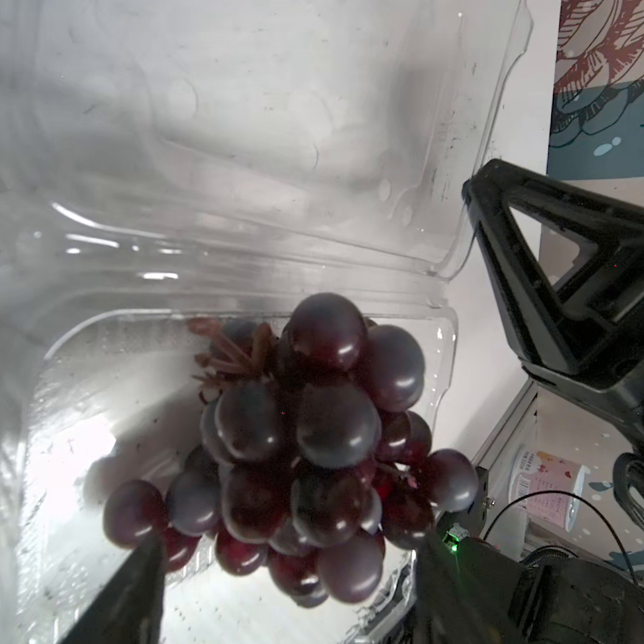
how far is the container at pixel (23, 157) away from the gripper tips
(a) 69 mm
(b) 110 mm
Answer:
b
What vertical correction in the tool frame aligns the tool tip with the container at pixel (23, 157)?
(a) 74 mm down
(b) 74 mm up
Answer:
b
